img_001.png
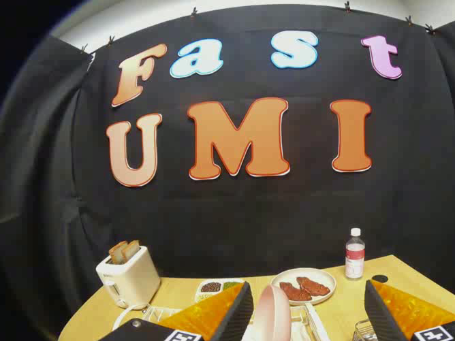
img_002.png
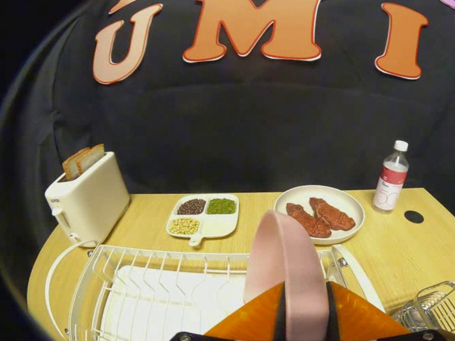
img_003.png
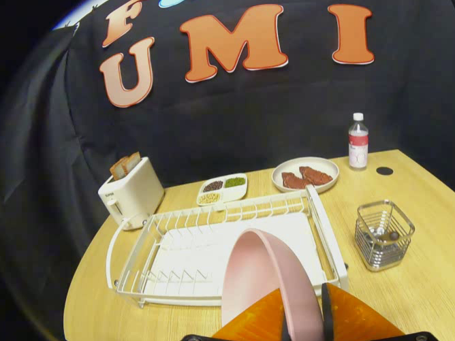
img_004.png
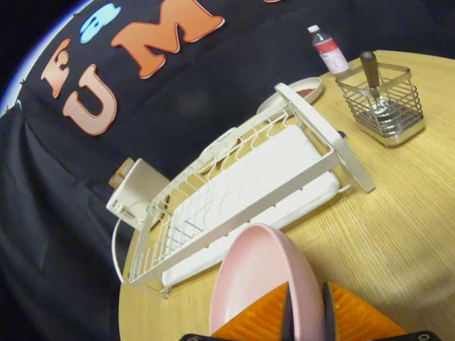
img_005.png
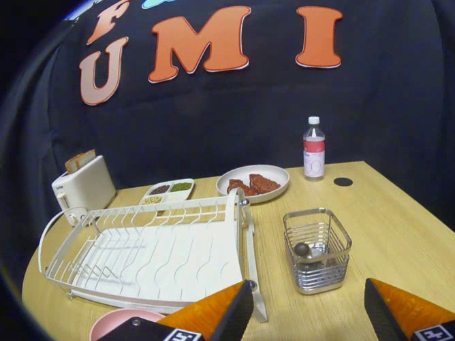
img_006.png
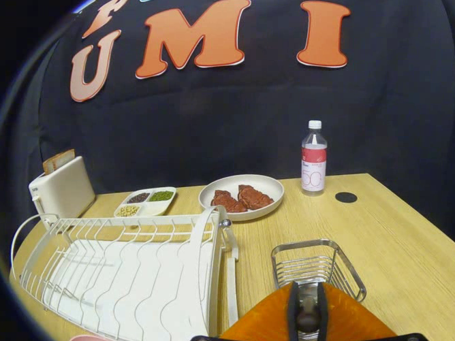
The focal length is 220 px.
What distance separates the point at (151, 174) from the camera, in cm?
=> 69.6 centimeters
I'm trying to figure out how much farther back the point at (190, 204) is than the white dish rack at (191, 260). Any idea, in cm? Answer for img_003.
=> 22.1 centimeters
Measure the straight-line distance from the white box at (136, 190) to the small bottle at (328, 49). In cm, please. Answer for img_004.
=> 62.3 centimeters
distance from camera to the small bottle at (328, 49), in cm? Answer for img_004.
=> 44.4 centimeters
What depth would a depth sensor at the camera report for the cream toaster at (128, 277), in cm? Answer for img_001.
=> 46.5 centimeters
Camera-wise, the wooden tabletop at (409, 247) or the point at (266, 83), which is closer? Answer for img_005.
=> the wooden tabletop at (409, 247)
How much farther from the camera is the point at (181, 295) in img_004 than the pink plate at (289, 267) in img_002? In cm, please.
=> 20.9 centimeters
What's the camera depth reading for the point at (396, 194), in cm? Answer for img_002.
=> 37.2 centimeters
